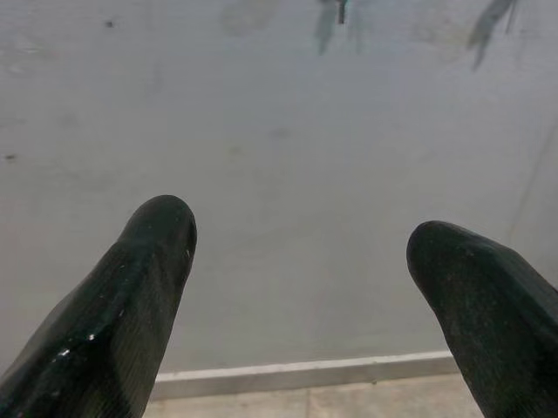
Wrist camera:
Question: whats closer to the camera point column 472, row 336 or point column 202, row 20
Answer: point column 472, row 336

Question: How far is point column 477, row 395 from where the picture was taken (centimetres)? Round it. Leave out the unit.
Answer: 7

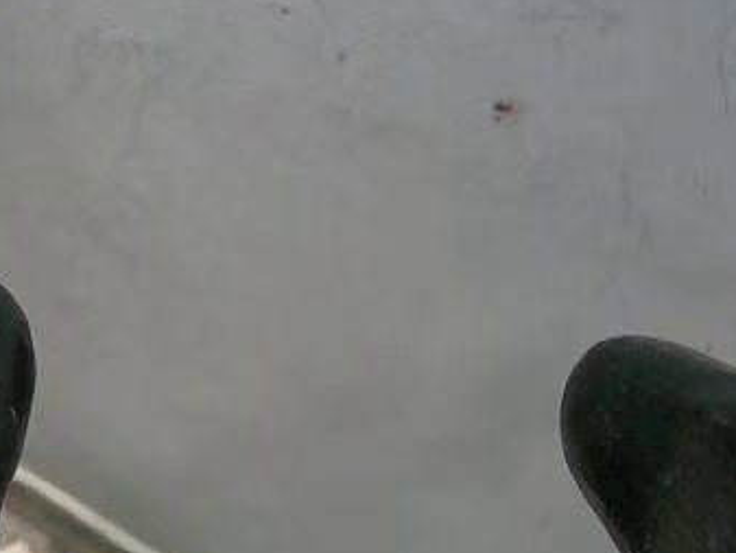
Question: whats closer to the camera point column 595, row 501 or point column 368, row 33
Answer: point column 595, row 501

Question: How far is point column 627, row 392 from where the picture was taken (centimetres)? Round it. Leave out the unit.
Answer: 10

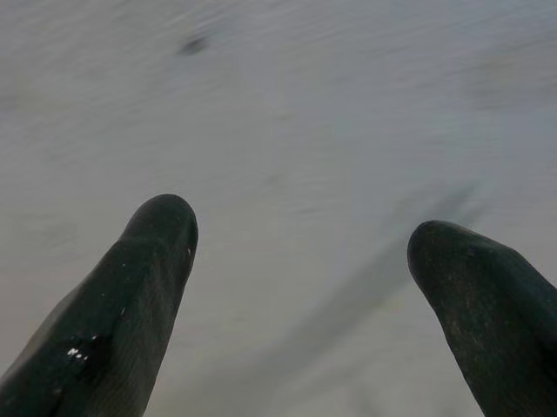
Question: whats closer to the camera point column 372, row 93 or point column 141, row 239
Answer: point column 141, row 239

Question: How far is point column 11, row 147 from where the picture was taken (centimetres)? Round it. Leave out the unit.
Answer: 16

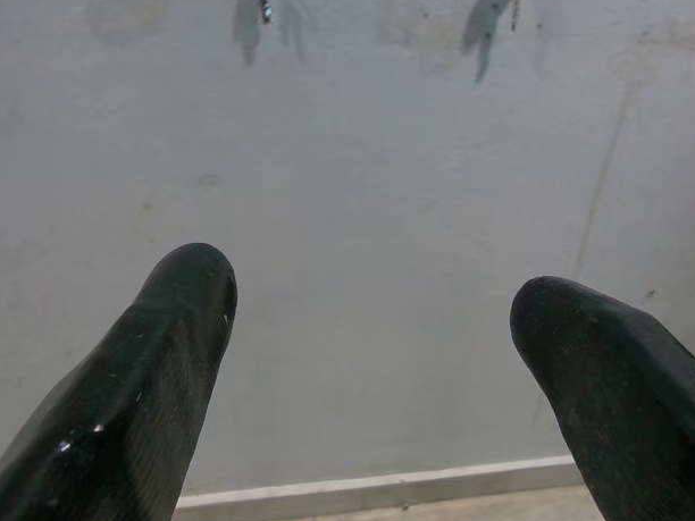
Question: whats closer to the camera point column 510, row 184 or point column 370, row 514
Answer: point column 510, row 184

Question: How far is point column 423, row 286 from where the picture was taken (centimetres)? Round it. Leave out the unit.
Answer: 61

